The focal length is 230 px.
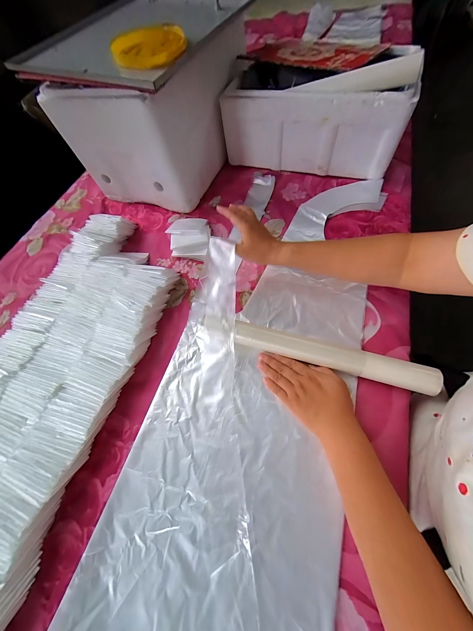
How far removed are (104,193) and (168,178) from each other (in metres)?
0.243

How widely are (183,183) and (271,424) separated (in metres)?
0.512

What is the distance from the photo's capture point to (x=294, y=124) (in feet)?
1.583

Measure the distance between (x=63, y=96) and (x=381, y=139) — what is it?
2.027 feet

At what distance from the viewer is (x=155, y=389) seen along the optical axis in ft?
1.266

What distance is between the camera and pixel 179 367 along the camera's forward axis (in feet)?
1.305

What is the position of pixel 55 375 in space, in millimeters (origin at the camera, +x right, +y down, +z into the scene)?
(-302, 99, 376)

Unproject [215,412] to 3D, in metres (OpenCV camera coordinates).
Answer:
(-0.033, 0.153, 0.357)

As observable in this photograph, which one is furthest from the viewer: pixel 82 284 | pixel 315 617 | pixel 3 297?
pixel 3 297

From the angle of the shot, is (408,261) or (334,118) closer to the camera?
(408,261)

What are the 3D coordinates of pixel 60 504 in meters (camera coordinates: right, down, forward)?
(-0.258, 0.277, 0.330)

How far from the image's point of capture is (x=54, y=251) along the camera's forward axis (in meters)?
0.560

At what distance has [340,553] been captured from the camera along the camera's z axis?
27.2cm

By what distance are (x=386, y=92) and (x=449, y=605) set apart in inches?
26.99

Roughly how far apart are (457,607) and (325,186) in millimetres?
660

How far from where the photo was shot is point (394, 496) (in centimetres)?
24.0

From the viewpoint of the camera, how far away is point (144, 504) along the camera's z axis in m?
0.316

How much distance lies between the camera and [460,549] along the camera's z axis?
17.7 centimetres

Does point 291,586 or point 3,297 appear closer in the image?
point 291,586

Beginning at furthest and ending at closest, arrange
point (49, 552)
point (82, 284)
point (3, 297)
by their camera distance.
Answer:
point (3, 297) > point (82, 284) > point (49, 552)

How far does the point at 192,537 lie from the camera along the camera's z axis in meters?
0.293

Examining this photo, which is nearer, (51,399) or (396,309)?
(51,399)

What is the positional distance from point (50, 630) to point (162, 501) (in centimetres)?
16.1
